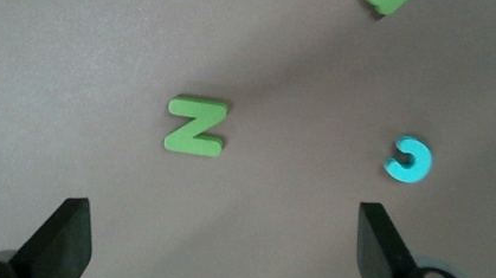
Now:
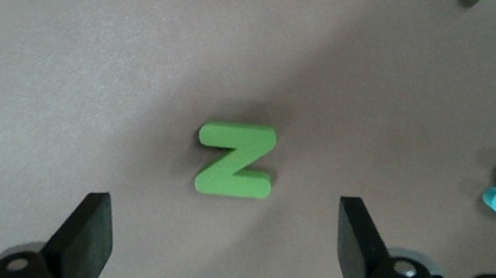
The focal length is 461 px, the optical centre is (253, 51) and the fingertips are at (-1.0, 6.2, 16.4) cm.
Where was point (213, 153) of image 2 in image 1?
[178, 120]
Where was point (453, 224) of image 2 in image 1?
[362, 185]
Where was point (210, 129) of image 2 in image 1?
[177, 102]
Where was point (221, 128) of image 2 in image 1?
[186, 102]
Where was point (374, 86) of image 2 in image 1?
[304, 76]
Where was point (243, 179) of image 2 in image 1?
[200, 141]
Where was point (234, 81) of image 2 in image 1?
[197, 67]
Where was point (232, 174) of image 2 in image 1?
[193, 137]
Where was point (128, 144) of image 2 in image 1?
[115, 112]
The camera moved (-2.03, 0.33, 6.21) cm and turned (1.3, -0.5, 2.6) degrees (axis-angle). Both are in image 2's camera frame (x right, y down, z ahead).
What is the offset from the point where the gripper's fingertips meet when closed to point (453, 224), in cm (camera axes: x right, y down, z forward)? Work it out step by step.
Match in image 1: (362, 185)
Lens distortion: small
Corrected for the turn = (362, 185) rotated by (-1.3, 0.5, -2.6) degrees = (373, 191)
Parallax in x = 373 - 453 = -80 px
Pixels from centre = 373 - 253 = 120 px
Depth = (focal length · move right - pixels from centre · move ahead) / parallax = (461 · (-2.03) - 120 · 6.21) / (-80) = (-935.83 - 745.2) / (-80) = -1681.03 / (-80) = 21.0 cm
Right of the camera = (x - centre x) · depth / focal length = (453 - 253) · 21.0 / 461 = 9.1 cm
Down from the camera = (y - centre y) · depth / focal length = (224 - 51) · 21.0 / 461 = 7.9 cm
From the fingertips = (right, down, depth) - fingertips = (9.1, 7.9, 21.0) - (-1.0, 6.2, 16.4) = (10.1, 1.7, 4.6) cm
Is that point where the fingertips would close? no
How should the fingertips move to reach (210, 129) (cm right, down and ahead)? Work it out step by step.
Match in image 1: (177, 102)
Lens distortion: small
Corrected for the turn = (177, 102) rotated by (-1.3, 0.5, -2.6) degrees = (184, 116)
Parallax in x = 184 - 210 = -26 px
Pixels from centre = 184 - 253 = -69 px
Depth = (focal length · move right - pixels from centre · move ahead) / parallax = (461 · (-2.03) - (-69) · 6.21) / (-26) = (-935.83 - (-428.49)) / (-26) = -507.34 / (-26) = 19.5 cm
Right of the camera = (x - centre x) · depth / focal length = (210 - 253) · 19.5 / 461 = -1.8 cm
Down from the camera = (y - centre y) · depth / focal length = (129 - 51) · 19.5 / 461 = 3.3 cm
From the fingertips = (right, down, depth) - fingertips = (-1.8, 3.3, 19.5) - (-1.0, 6.2, 16.4) = (-0.8, -2.9, 3.1) cm
Is that point where the fingertips would close? no
